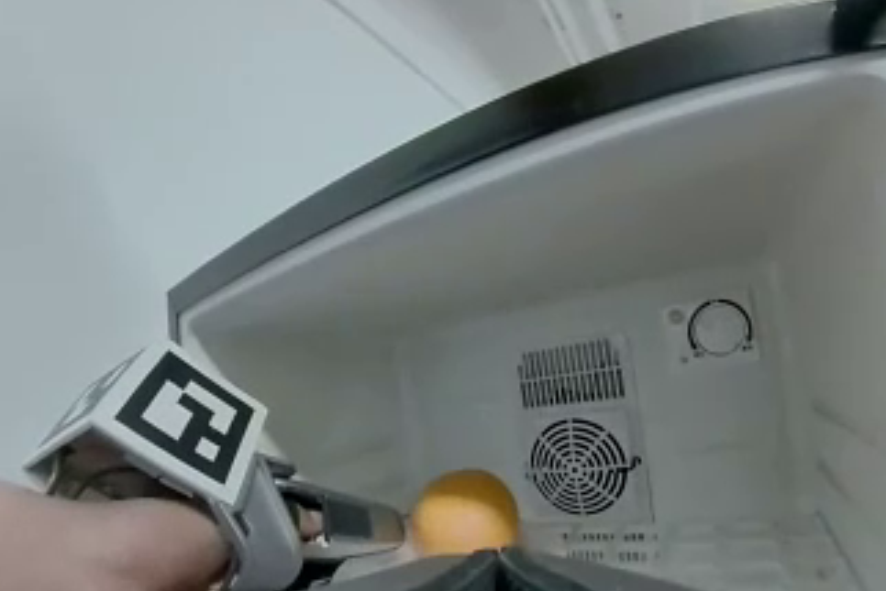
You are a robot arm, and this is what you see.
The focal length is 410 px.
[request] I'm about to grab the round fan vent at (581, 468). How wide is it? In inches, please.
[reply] 3 in
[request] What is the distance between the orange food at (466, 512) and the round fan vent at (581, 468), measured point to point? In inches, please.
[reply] 4 in
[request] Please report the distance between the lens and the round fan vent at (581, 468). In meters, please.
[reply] 0.31 m
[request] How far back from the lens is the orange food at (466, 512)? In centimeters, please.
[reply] 25 cm
